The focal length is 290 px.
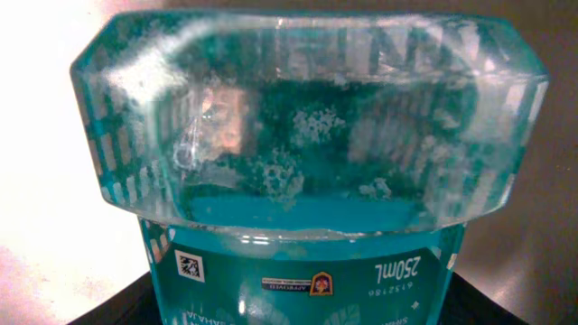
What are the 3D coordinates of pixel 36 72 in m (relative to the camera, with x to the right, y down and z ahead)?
(-0.081, -0.029, 0.092)

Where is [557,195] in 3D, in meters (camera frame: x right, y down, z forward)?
(0.113, 0.014, 0.123)

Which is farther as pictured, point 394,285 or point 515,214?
point 515,214

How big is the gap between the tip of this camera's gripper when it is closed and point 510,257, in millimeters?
112

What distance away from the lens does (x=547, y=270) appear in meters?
0.139

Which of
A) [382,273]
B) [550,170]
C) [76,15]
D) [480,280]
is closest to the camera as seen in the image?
[382,273]

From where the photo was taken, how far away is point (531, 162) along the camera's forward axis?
0.384ft

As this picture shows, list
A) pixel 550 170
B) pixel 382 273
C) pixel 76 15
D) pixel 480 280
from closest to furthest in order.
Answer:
pixel 382 273 → pixel 76 15 → pixel 550 170 → pixel 480 280

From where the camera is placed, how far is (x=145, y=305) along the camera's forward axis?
0.218ft

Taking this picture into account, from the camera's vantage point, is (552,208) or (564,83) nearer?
(564,83)

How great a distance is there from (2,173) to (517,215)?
7.83 inches

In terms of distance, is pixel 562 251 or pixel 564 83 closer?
pixel 564 83

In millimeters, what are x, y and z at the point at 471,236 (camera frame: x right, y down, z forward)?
(82, 34, 131)

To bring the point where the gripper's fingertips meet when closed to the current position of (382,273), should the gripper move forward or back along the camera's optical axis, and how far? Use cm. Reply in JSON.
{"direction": "back", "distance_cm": 4.0}

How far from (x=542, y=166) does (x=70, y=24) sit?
179 mm

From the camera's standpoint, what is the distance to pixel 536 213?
0.416 ft

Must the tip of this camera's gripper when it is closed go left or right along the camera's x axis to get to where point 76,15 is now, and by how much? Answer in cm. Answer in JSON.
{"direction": "left", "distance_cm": 6.6}

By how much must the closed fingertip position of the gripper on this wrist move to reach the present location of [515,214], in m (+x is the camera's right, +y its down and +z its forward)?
(0.099, -0.011, 0.032)

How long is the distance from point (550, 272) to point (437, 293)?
0.125 metres

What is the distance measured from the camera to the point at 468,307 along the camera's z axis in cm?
5.9

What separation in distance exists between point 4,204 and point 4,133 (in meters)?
0.026

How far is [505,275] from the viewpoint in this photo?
0.140 metres

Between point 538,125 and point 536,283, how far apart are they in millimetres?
84

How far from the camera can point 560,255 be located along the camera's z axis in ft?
0.445

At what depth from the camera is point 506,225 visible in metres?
0.129

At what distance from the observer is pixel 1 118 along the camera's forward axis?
0.302ft
